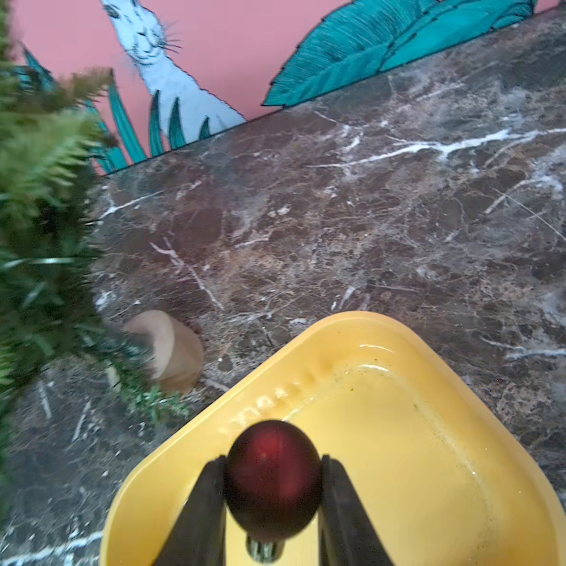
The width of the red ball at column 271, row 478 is 2.5 centimetres.
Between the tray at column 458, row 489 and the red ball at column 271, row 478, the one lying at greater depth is the tray.
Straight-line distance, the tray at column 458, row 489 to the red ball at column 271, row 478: 18.4 centimetres.
